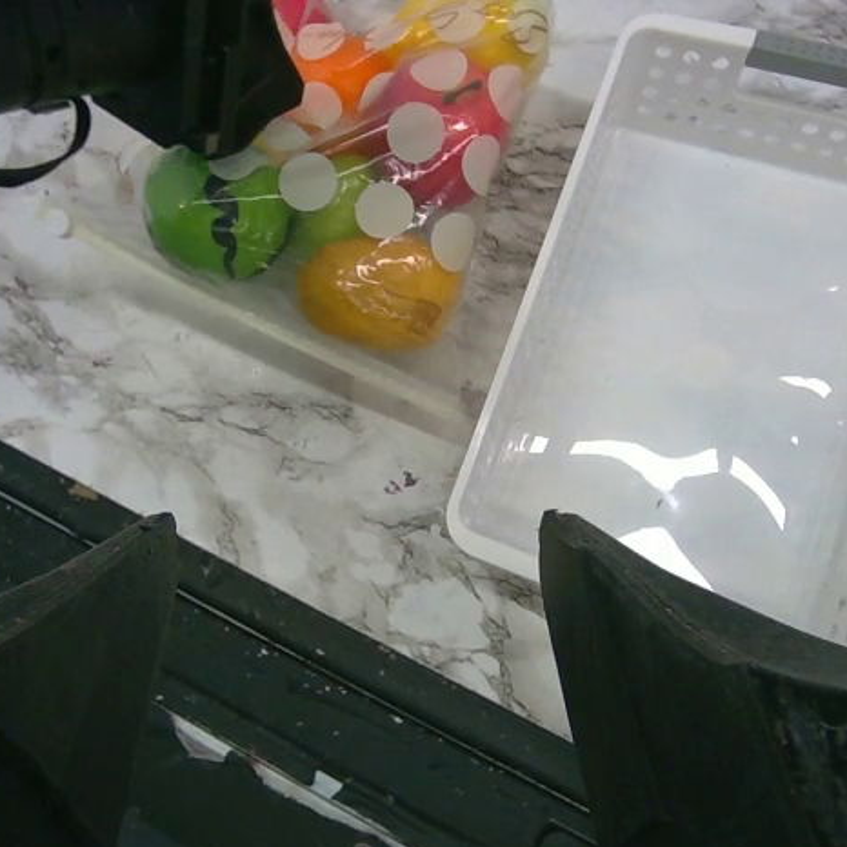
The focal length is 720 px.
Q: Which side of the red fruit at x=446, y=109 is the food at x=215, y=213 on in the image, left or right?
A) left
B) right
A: A)
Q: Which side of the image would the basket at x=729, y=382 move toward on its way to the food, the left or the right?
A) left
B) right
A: A)
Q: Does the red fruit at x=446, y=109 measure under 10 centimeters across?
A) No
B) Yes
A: B)
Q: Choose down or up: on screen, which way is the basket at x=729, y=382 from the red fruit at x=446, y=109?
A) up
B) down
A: B)
